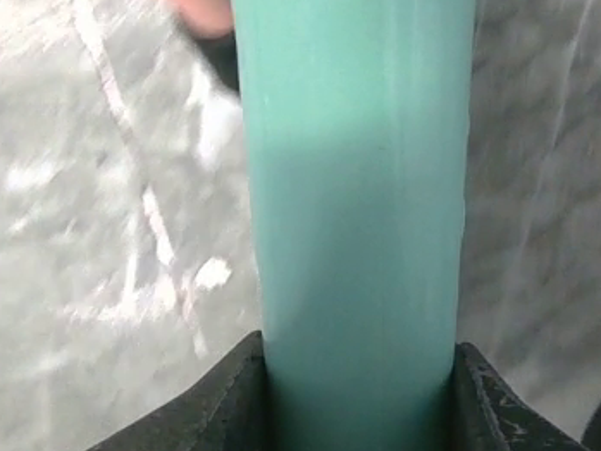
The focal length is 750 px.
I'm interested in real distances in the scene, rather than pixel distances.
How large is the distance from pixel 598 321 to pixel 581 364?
0.037 feet

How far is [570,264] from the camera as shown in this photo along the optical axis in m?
0.15

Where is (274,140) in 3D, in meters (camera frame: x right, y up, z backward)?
(-0.003, 0.012, -0.105)

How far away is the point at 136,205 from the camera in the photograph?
164mm

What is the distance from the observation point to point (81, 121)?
6.29 inches

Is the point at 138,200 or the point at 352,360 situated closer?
the point at 352,360

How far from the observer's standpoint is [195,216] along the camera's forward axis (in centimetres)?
16.3

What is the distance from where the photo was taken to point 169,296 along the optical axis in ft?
0.56

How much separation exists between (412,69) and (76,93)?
0.09 m

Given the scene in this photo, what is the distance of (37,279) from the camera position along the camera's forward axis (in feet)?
0.57

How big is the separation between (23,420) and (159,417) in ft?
0.33

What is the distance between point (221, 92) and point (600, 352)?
0.10 m

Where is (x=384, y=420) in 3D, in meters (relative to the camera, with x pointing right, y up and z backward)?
(0.014, -0.032, -0.119)

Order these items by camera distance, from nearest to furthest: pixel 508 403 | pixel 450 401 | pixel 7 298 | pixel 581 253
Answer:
1. pixel 508 403
2. pixel 450 401
3. pixel 581 253
4. pixel 7 298

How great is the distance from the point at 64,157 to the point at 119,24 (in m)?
0.03

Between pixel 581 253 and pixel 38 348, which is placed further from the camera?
pixel 38 348

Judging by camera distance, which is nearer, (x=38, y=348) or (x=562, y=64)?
(x=562, y=64)

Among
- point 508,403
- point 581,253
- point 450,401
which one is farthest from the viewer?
point 581,253

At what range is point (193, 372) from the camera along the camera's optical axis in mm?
176

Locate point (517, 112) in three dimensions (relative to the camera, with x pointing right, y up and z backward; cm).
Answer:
(4.4, 2.3, -14.6)

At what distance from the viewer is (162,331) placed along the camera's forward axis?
0.569 feet

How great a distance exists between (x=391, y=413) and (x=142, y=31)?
0.09 meters

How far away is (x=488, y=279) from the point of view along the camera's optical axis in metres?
0.16
